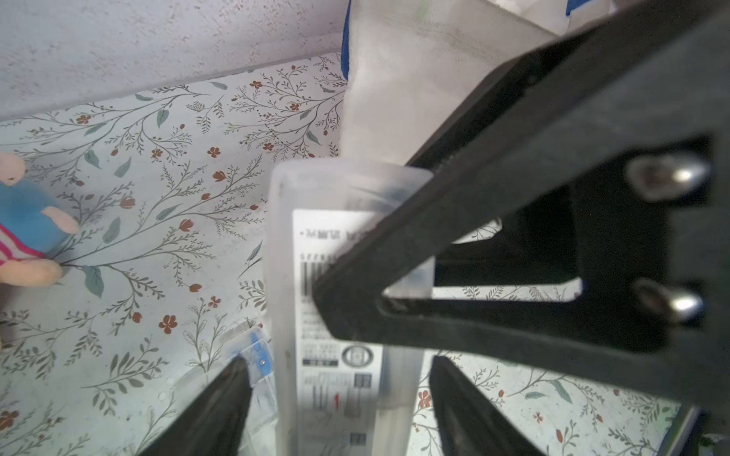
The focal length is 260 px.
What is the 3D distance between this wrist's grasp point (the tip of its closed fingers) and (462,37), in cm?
19.9

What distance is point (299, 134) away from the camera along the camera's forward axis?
0.386 metres

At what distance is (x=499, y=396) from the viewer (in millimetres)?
274

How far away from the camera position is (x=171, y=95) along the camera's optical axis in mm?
380

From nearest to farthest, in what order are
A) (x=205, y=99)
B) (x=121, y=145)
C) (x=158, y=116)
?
(x=121, y=145) < (x=158, y=116) < (x=205, y=99)

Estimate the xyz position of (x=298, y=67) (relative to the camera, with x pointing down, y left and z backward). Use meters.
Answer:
(-0.263, 0.087, -0.456)

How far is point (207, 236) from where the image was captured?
298 mm

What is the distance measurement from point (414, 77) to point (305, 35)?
372 mm

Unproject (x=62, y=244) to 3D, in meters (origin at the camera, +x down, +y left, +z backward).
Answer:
(0.020, 0.302, -0.270)

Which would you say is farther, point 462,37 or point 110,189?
point 110,189

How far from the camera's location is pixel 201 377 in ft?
0.790

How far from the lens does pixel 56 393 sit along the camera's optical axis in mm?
220

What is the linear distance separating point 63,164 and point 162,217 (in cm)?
14.2

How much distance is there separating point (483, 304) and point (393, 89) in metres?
0.195

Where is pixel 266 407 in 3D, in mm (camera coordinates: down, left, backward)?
(154, 73, -231)

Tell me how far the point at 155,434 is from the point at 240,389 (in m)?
0.222

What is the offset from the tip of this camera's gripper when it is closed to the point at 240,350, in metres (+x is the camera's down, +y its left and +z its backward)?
(0.066, 0.106, -0.159)

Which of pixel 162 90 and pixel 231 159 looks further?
pixel 162 90

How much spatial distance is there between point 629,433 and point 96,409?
53.2cm

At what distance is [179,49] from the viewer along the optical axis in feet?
1.277

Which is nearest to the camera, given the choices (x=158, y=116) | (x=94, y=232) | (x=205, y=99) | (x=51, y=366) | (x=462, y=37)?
(x=462, y=37)

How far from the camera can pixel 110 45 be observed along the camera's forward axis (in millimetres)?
345

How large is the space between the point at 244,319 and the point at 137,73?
0.386 metres

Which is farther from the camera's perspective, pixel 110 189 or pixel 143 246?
pixel 110 189

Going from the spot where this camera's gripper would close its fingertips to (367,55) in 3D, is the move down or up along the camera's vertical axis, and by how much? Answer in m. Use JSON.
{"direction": "up", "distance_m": 0.172}

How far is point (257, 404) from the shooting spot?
231 millimetres

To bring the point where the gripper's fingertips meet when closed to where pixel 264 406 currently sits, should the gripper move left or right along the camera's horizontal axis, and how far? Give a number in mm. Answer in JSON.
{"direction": "left", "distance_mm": 75}
